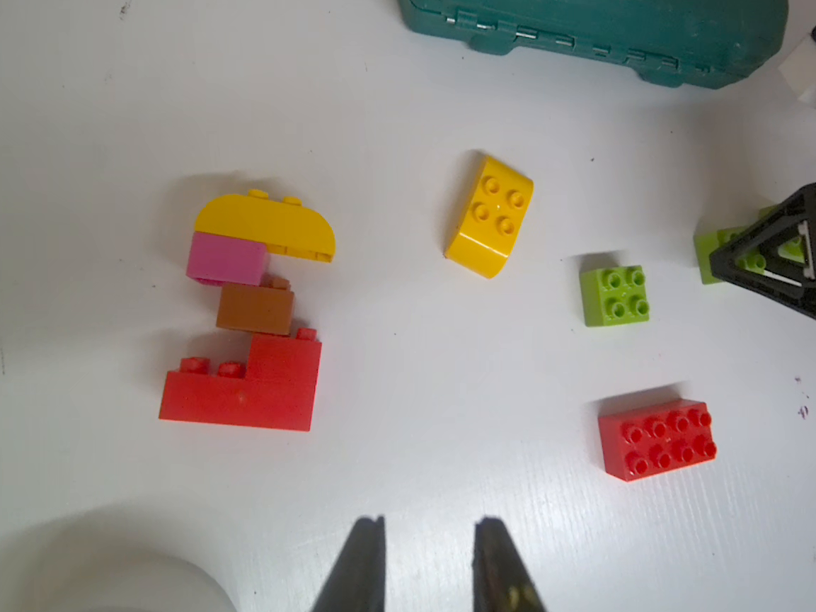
What side-to-side motion aligns the claw with the loose yellow brick at column 489, row 216? -> 32 millimeters to the right
is the loose red brick at column 658, row 440 more right than the gripper fingers -> Yes
Give the along-axis distance from the fingertip plane to the loose red brick at column 658, row 440. -> About 139 millimeters
what's the forward distance to the loose yellow brick at column 489, row 216 from the fingertips along the gripper's axis -> About 183 millimeters
